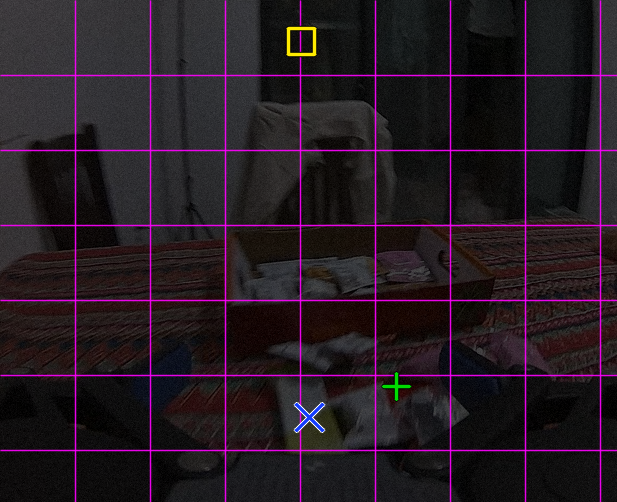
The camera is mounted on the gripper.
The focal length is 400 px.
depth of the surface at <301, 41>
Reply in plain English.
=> The surface at <301, 41> sits about 1.95 meters away.
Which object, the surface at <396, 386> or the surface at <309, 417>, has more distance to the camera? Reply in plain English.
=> Farther: the surface at <396, 386>
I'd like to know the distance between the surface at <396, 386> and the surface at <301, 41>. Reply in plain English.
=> roughly 2.02 meters
